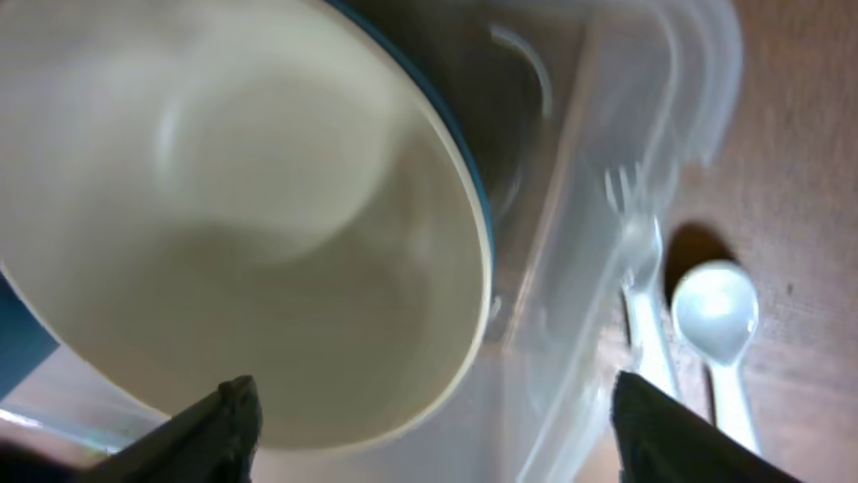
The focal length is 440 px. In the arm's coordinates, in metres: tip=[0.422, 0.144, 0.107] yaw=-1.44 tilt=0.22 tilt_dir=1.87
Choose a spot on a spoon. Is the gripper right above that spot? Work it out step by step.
Spoon: pixel (713, 307)
Spot straight below the gripper: (482, 204)
Offset right in the picture ≈ 0.101 m
Offset up in the picture ≈ -0.033 m
Picture right, in the arm's axes = (cos(yaw), sin(yaw)) = (cos(-1.44), sin(-1.44)) = (0.130, -0.991)
Picture up, in the arm's axes = (-sin(yaw), cos(yaw)) = (0.991, 0.130)
Move = offset right * picture right + offset up * picture up = 0.101 * (0.130, -0.991) + (-0.033) * (0.991, 0.130) = (-0.020, -0.104) m
Goal = tip + move = (0.422, 0.144) + (-0.020, -0.104) = (0.402, 0.040) m
Length of the move = sqrt((-0.020)^2 + (-0.104)^2) = 0.106 m
Lined up (within 0.02 m)? 0.106 >= 0.02, so no
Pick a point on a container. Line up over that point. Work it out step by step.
Container: pixel (587, 85)
Spot straight below the gripper: (482, 204)
Offset right in the picture ≈ 0.037 m
Offset up in the picture ≈ 0.053 m
Picture right, in the arm's axes = (cos(yaw), sin(yaw)) = (cos(-1.44), sin(-1.44)) = (0.130, -0.991)
Picture up, in the arm's axes = (-sin(yaw), cos(yaw)) = (0.991, 0.130)
Move = offset right * picture right + offset up * picture up = 0.037 * (0.130, -0.991) + 0.053 * (0.991, 0.130) = (0.057, -0.030) m
Goal = tip + move = (0.422, 0.144) + (0.057, -0.030) = (0.479, 0.114) m
Length of the move = sqrt(0.057^2 + (-0.030)^2) = 0.064 m
Lined up already (within 0.02 m)? 0.064 >= 0.02, so no
